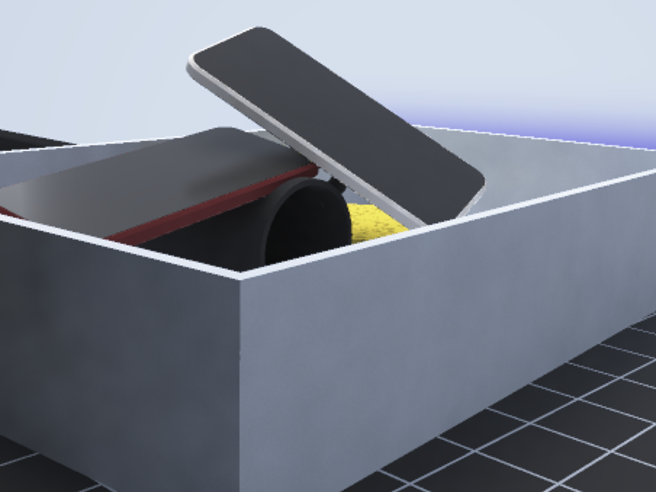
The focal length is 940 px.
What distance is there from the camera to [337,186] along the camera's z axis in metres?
0.486

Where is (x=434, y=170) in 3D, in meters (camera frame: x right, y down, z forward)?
(0.056, -0.039, 0.487)

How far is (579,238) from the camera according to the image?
398 mm

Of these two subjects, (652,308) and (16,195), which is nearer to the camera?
(16,195)

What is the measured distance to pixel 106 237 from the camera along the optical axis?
14.86 inches

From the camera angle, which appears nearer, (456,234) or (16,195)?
(456,234)

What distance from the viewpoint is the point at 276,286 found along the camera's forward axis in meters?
0.256

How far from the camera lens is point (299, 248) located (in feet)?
1.643

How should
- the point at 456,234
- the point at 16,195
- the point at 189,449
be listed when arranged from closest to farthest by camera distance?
the point at 189,449, the point at 456,234, the point at 16,195

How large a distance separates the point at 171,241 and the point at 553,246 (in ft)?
0.630

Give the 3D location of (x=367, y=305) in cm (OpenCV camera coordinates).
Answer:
(1.2, 1.8, 28.9)

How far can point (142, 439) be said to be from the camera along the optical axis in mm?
282

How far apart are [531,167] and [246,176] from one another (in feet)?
0.767

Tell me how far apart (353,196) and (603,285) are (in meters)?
0.286

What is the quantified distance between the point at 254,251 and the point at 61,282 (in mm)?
146

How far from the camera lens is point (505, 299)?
0.356 metres

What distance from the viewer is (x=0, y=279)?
319 millimetres

